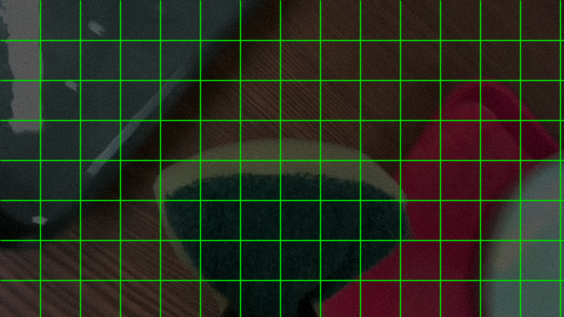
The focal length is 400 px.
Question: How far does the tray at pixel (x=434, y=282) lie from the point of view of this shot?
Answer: 29.0 centimetres

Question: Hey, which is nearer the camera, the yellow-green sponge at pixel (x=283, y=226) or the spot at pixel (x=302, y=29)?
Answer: the yellow-green sponge at pixel (x=283, y=226)

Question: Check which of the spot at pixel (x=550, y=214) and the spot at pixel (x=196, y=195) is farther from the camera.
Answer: the spot at pixel (x=550, y=214)

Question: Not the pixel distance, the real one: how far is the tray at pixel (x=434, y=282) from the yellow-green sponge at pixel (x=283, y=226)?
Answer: 25.1 centimetres

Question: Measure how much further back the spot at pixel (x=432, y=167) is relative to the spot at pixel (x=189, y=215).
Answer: 22.0 centimetres

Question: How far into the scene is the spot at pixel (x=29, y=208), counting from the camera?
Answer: 20.4 centimetres

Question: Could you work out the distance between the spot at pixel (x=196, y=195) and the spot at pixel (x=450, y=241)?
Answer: 26.8 centimetres

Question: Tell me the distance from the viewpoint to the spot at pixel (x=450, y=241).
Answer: 29.8 centimetres

